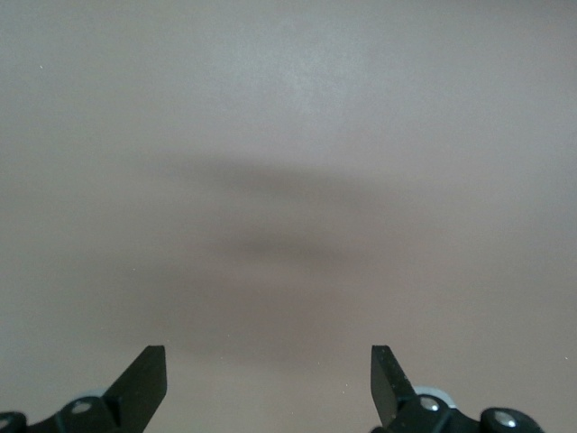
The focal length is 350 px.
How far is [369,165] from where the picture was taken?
1.502 ft

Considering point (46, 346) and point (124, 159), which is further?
point (46, 346)

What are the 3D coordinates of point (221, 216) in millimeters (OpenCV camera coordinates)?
(-96, -5, 480)

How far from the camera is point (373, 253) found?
491 millimetres

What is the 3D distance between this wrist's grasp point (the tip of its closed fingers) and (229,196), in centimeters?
33.0

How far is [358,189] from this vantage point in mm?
467

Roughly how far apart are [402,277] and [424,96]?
24.5 centimetres

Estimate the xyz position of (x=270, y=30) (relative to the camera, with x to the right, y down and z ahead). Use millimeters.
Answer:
(-24, -228, 416)

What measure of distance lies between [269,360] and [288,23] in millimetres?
471

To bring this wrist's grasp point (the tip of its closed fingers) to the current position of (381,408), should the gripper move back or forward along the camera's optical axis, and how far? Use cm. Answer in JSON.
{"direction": "back", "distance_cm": 3.5}

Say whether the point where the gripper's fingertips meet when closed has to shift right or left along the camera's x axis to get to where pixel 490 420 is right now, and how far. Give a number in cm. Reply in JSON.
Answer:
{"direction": "right", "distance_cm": 6.5}

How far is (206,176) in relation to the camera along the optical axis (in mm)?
466

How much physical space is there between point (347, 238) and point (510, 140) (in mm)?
244

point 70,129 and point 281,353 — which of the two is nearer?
point 70,129

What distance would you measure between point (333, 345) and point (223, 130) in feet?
1.158

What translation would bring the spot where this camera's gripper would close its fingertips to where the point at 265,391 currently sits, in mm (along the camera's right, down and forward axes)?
(-31, 212, 394)

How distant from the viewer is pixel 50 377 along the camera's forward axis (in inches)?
22.06

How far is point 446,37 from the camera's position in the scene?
1.358 feet

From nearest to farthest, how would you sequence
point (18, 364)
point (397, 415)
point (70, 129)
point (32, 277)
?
point (397, 415)
point (70, 129)
point (32, 277)
point (18, 364)

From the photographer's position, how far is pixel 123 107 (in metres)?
0.444

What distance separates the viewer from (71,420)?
0.098 meters

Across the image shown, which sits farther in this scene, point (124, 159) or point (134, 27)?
point (124, 159)

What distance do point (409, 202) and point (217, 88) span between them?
29.0 cm

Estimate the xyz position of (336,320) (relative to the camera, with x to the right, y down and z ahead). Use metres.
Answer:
(0.068, 0.149, 0.521)

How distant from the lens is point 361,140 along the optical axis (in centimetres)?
44.9

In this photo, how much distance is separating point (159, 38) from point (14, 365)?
0.550 meters

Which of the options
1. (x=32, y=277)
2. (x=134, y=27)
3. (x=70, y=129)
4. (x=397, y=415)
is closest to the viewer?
(x=397, y=415)
